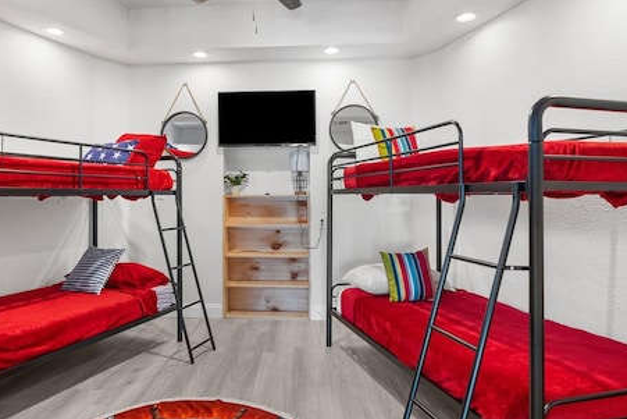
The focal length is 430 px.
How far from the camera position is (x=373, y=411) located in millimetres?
2415

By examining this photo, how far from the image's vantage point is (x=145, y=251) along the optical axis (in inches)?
161

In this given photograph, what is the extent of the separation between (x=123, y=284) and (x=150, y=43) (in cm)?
210

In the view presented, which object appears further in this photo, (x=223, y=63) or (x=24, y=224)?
(x=223, y=63)

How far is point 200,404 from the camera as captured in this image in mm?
2395

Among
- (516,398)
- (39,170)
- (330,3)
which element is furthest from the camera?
(330,3)

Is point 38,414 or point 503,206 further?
point 503,206

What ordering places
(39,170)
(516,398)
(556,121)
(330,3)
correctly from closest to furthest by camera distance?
(516,398)
(39,170)
(556,121)
(330,3)

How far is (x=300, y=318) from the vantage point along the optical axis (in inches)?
162

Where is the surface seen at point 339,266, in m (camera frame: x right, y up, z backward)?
(0.23, -0.53, -4.12)

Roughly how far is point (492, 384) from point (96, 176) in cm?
230

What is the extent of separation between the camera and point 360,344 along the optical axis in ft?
11.4

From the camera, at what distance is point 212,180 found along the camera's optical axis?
407 cm

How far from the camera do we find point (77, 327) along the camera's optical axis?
2.46 metres

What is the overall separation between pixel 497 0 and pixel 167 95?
9.53 feet

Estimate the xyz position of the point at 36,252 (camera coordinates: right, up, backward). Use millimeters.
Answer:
(-2201, -343, -3252)

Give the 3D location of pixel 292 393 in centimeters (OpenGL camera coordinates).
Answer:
(-13, -107, -259)

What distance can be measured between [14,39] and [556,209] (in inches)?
154

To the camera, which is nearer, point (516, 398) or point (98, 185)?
point (516, 398)

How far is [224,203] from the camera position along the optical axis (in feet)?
13.2

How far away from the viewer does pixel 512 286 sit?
122 inches

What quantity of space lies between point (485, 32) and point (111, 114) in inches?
131

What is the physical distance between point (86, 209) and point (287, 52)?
2.29 meters
